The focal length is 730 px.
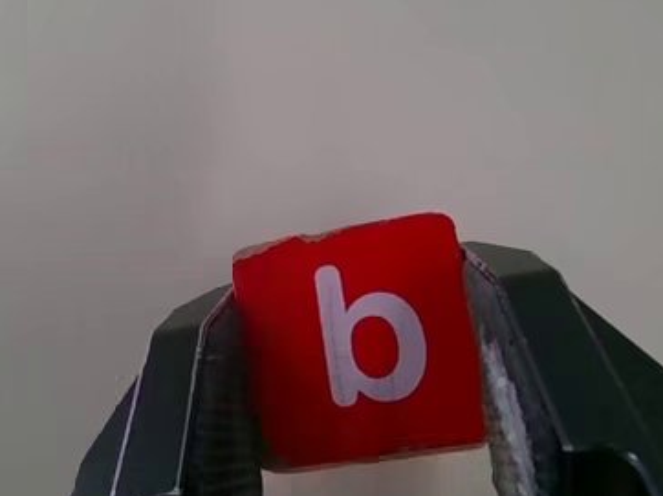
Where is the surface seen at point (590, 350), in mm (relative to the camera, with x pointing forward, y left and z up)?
(72, -24, -10)

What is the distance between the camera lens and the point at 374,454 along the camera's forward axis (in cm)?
9.7

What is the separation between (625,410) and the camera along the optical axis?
68mm

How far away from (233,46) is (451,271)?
0.262ft

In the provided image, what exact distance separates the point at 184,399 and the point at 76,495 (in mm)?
14

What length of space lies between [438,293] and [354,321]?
0.01 metres

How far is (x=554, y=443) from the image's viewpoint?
6.6 centimetres

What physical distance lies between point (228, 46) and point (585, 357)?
0.11 metres

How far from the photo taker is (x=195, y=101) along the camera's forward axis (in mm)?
146

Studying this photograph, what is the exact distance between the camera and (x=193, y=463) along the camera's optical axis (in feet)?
0.22

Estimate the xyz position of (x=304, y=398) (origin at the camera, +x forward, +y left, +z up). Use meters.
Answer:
(0.097, 0.004, -0.020)

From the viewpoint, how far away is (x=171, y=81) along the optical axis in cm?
14.7

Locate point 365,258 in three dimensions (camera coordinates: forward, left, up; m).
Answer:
(0.099, -0.004, -0.002)

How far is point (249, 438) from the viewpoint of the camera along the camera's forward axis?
9.3cm

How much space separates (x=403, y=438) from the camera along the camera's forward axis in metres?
0.10

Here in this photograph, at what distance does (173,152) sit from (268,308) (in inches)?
2.18

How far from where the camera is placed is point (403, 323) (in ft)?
0.32
